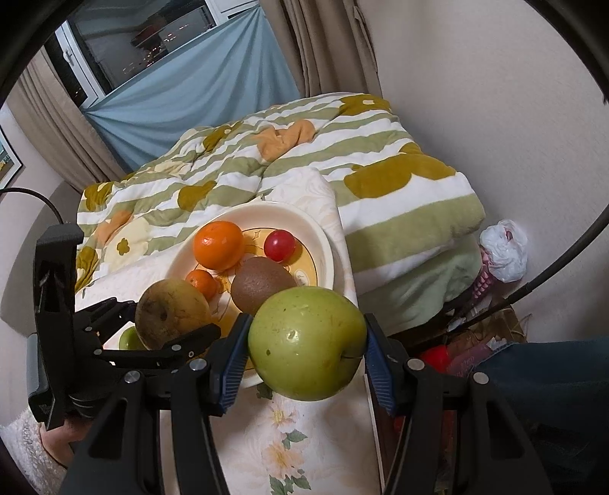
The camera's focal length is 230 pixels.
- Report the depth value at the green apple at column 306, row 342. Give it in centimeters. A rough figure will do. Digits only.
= 8
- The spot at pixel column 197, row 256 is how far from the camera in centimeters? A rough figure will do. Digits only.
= 23
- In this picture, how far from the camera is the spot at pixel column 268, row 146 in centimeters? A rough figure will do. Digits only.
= 71
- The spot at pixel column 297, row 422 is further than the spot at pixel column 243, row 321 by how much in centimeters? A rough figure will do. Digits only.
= 5
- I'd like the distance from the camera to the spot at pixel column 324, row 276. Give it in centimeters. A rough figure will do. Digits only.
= 19
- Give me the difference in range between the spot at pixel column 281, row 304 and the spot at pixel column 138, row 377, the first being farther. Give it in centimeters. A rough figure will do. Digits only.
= 4
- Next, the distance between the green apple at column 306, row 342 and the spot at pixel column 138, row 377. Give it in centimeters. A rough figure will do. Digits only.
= 7
